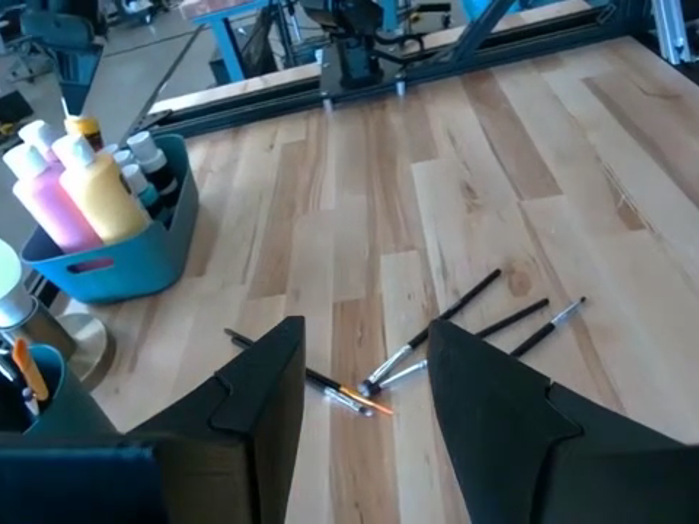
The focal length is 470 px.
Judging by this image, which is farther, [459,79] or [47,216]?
[459,79]

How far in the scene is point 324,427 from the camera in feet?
1.072

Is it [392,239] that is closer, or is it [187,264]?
[392,239]

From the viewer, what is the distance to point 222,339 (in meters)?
0.407

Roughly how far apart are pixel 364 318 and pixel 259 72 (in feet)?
6.090

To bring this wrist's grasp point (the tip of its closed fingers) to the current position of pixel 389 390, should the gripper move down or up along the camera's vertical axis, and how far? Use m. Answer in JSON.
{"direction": "down", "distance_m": 0.072}

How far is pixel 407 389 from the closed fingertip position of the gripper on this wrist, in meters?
0.238

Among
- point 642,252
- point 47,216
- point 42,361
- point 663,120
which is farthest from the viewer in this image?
point 663,120

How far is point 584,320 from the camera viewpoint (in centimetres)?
34.4

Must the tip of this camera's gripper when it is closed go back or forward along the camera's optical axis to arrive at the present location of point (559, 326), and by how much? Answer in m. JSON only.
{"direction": "forward", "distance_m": 0.235}

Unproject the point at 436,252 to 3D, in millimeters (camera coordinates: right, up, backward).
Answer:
(77, 8, -427)

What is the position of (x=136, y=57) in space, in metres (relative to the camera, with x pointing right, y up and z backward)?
(-2.002, 1.919, -4.312)

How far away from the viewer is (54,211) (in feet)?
1.347

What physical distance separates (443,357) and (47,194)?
42.6 centimetres

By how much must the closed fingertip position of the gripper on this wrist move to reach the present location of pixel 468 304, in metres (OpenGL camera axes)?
(0.089, -0.014, -0.267)

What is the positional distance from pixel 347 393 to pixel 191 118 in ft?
1.940

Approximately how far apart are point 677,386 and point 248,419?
323 millimetres

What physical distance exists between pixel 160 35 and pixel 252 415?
5.479 m

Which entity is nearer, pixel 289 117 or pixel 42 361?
pixel 42 361

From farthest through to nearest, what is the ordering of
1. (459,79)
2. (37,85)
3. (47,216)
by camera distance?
1. (37,85)
2. (459,79)
3. (47,216)

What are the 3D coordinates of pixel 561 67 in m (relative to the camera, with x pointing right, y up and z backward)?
(0.273, 0.251, -0.621)

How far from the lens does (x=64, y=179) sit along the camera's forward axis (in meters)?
0.396

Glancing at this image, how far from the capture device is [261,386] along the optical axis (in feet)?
0.234

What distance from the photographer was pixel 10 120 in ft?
11.974

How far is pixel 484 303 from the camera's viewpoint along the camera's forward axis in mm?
375

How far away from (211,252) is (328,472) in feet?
0.922

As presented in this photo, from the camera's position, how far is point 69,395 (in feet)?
0.892
